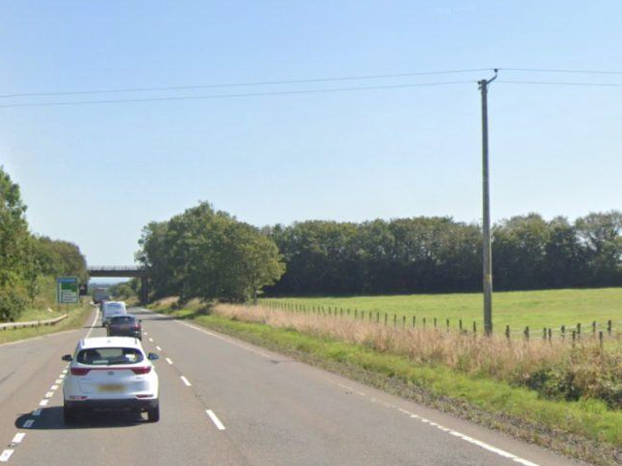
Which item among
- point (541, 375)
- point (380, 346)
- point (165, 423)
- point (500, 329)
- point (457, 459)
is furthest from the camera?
point (500, 329)

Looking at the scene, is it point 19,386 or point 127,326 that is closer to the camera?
point 19,386

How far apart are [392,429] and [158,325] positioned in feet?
188

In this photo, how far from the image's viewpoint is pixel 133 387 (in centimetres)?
1489

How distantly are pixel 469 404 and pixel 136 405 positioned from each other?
738cm

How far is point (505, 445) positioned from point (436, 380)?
28.0 feet

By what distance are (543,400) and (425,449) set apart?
5.81 metres

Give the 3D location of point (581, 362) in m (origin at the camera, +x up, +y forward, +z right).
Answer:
(-2.69, 18.17, 5.59)

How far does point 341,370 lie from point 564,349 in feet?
27.9

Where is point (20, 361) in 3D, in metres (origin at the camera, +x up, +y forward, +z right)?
(-4.77, 30.26, -10.70)

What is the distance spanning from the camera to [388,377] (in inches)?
950

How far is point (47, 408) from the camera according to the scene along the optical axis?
1698 centimetres

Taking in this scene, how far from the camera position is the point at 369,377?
24121 millimetres

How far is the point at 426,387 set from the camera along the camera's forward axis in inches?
838

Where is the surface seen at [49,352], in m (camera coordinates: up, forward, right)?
(-5.27, 35.92, -11.44)

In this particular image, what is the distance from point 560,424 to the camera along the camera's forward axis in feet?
49.5

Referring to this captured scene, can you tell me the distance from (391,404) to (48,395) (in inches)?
312

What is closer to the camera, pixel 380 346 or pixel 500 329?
pixel 380 346

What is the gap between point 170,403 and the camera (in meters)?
18.1

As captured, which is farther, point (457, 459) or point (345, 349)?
point (345, 349)

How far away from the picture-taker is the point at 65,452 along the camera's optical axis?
39.0 feet

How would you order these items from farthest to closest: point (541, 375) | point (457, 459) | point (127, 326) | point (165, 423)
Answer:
point (127, 326) > point (541, 375) > point (165, 423) > point (457, 459)

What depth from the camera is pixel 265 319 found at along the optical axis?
5815 centimetres
